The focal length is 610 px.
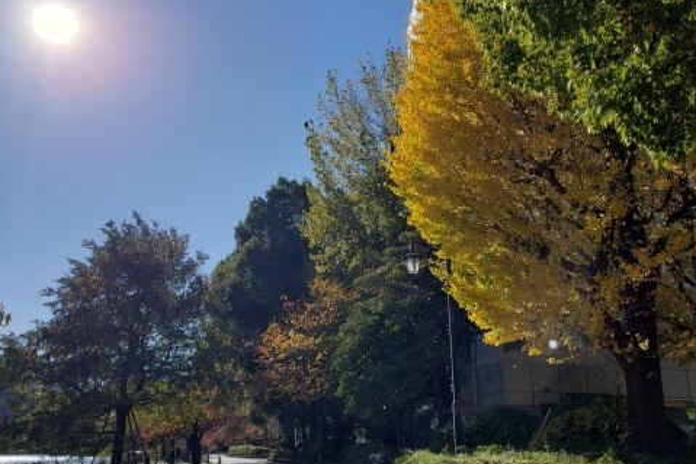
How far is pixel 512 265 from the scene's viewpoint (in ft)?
37.9

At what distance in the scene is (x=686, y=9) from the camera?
6469 mm

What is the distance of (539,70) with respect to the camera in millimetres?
7861

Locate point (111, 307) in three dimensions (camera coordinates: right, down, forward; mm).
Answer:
(-10949, 3493, 27856)

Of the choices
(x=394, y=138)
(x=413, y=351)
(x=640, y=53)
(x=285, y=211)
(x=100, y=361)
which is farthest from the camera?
(x=285, y=211)

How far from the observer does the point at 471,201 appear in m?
11.7

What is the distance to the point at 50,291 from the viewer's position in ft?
91.2

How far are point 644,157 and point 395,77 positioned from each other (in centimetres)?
1375

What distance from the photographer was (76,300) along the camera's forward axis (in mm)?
27587

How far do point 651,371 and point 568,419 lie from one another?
667 cm

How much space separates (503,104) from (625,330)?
191 inches

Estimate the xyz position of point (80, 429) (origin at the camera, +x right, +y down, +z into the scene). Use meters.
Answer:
(-11.77, 8.69, 26.60)

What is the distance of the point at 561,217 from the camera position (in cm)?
1156

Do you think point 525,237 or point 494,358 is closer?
point 525,237

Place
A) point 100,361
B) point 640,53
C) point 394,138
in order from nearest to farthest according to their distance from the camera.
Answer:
1. point 640,53
2. point 394,138
3. point 100,361

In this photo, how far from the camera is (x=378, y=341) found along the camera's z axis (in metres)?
23.3

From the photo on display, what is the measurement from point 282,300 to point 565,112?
3242cm

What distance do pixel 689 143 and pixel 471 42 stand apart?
19.6ft

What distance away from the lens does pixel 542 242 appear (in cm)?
1167

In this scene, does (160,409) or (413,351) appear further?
(160,409)

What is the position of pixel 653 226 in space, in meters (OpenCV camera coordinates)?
(6.12, -0.12, 12.69)

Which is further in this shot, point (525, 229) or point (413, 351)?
point (413, 351)

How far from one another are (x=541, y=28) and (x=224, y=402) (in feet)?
89.8
